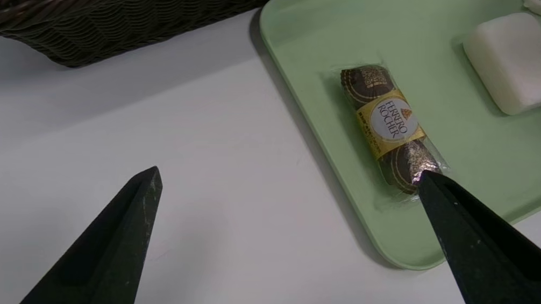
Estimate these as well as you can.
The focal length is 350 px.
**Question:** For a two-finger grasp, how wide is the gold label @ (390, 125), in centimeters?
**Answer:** The gold label @ (390, 125) has a width of 3.8 cm.

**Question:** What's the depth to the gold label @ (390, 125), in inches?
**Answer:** The depth of the gold label @ (390, 125) is 10.4 in.

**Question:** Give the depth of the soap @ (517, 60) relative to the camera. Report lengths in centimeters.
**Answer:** The distance between the lens and the soap @ (517, 60) is 29.5 cm.

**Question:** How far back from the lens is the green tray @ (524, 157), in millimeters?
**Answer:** Relative to the camera, the green tray @ (524, 157) sits at a depth of 300 mm.

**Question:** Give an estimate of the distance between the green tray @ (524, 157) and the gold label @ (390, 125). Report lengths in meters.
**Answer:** The green tray @ (524, 157) and the gold label @ (390, 125) sit about 0.138 m from each other.

